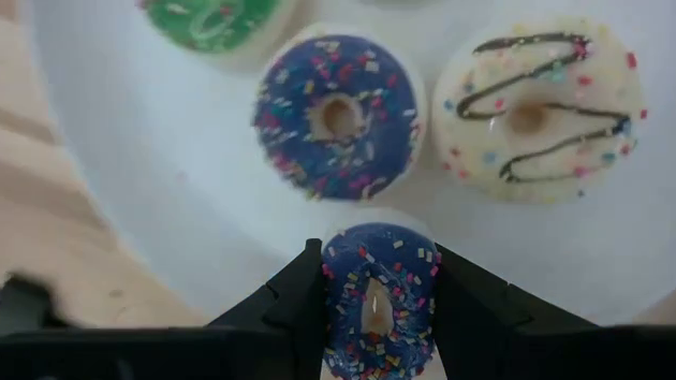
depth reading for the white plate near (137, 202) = 5.4in
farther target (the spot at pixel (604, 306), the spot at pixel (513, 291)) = The spot at pixel (604, 306)
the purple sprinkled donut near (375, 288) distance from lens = 3.3in
